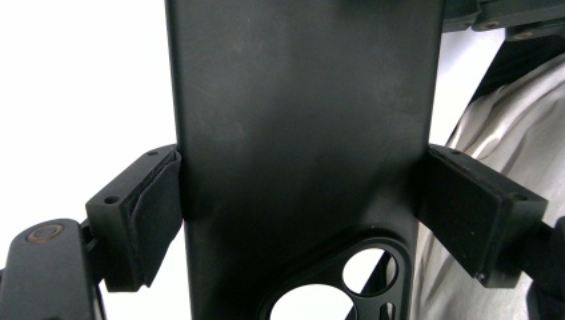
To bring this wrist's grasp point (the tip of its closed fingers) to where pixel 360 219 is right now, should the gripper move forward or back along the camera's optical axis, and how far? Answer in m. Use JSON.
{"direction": "back", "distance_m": 0.028}

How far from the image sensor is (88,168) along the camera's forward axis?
14.4cm

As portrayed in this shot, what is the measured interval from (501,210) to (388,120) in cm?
3.3

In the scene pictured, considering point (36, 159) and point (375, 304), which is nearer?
point (375, 304)

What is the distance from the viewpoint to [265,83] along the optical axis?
7.4 cm

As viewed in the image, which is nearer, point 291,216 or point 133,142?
point 291,216

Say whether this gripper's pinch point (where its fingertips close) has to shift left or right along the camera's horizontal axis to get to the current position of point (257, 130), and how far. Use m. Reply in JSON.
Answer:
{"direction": "left", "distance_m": 0.017}

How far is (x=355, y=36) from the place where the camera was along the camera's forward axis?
7.2 cm

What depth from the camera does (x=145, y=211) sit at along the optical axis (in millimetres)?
66

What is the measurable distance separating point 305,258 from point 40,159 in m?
0.14

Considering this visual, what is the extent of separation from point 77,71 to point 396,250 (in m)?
0.15

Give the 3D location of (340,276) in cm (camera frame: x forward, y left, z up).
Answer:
(8.4, -1.7, -3.4)

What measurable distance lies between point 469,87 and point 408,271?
15.0 centimetres

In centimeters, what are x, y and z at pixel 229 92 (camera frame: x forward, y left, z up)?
(7.5, 1.3, 1.7)

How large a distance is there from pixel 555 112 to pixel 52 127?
13.78 inches

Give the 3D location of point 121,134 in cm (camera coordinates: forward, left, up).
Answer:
(14.4, 8.0, 1.3)

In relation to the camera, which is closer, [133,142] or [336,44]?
[336,44]

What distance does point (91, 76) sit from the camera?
13.6 cm

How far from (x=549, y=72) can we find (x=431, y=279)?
0.21m

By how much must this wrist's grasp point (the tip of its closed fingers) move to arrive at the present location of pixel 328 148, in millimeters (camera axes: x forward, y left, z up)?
(-34, -2, 10)

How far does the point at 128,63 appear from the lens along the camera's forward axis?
0.452 ft

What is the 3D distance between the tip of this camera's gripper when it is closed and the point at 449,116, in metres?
0.13

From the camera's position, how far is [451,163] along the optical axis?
7.8 cm

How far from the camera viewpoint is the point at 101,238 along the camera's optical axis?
61 millimetres

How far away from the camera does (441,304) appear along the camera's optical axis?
26.5 cm
